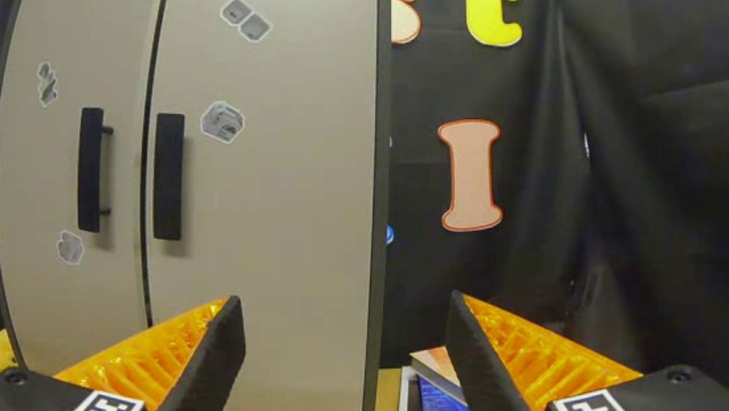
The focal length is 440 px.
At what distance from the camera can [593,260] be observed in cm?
105.6

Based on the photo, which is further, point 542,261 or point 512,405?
point 542,261

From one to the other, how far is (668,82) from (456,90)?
1.865 ft

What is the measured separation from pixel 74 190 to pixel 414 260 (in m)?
0.87

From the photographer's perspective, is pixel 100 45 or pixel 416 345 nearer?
pixel 100 45

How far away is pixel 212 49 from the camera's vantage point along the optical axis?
1.430ft

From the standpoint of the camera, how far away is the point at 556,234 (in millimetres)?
1140

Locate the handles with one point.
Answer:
(168, 175)

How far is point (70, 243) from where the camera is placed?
441mm

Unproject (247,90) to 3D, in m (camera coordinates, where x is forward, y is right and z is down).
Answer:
(0.445, -0.132, -0.142)

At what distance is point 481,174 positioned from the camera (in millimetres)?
1133

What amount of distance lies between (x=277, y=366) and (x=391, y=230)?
67.9 cm

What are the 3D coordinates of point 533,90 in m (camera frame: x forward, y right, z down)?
(1.123, 0.495, -0.357)

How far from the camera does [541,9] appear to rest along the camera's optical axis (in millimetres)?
1092

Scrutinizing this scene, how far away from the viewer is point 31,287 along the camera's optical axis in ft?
1.44

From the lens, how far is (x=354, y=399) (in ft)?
1.58

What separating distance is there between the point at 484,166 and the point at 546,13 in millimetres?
579
